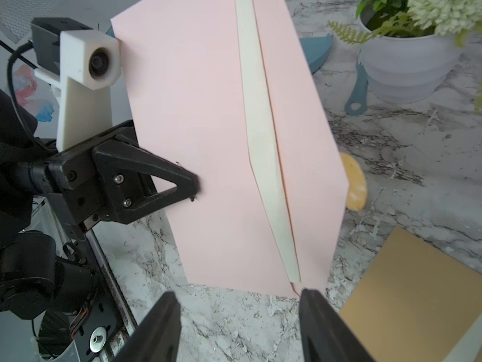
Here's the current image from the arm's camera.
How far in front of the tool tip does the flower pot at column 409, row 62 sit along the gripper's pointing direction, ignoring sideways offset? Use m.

0.248 m

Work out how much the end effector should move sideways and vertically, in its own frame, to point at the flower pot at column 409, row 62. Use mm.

206 mm right, then 65 mm up

